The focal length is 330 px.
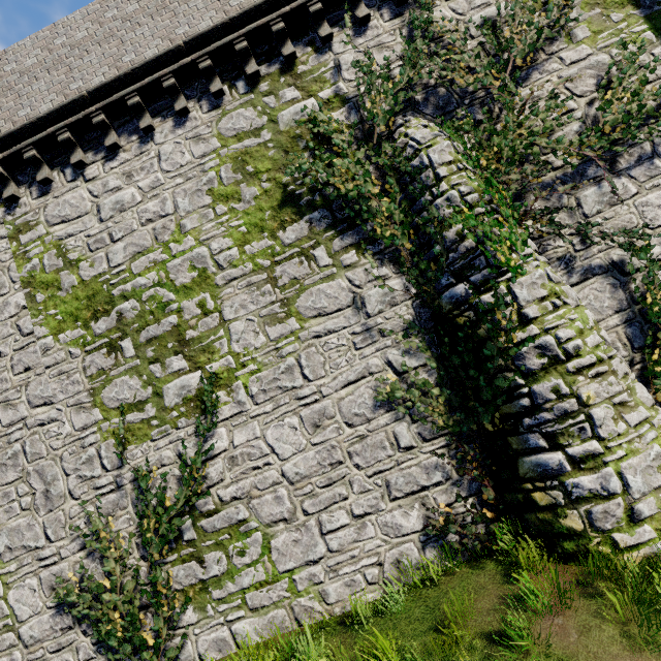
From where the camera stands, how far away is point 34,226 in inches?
334

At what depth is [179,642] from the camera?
6621 millimetres

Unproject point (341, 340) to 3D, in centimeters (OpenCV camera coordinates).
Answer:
(24, 21, 720)

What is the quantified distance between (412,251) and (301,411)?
4.17 metres

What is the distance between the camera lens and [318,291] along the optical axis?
740 centimetres

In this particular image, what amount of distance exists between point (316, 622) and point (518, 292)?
24.3ft

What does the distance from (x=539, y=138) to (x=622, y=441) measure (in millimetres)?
5949

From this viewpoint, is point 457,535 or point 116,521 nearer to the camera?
point 457,535

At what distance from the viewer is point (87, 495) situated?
7.40m

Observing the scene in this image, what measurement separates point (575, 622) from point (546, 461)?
2.10 m

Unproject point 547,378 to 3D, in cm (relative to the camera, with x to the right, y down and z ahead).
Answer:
(370, 82, 562)

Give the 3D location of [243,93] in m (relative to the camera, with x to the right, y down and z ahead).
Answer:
(-2.19, -5.95, 8.30)

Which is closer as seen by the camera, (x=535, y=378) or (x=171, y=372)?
(x=535, y=378)

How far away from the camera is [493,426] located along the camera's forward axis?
6371mm

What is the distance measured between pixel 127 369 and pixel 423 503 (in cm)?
714

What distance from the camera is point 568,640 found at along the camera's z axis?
13.8 feet

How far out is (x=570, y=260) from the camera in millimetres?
6867

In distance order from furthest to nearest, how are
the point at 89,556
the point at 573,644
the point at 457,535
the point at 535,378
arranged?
1. the point at 89,556
2. the point at 457,535
3. the point at 535,378
4. the point at 573,644

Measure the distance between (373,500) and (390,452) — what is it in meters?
1.01

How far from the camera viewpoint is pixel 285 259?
299 inches

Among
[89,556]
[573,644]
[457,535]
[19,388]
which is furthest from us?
[19,388]

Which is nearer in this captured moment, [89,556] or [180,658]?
[180,658]

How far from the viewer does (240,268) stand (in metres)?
7.69
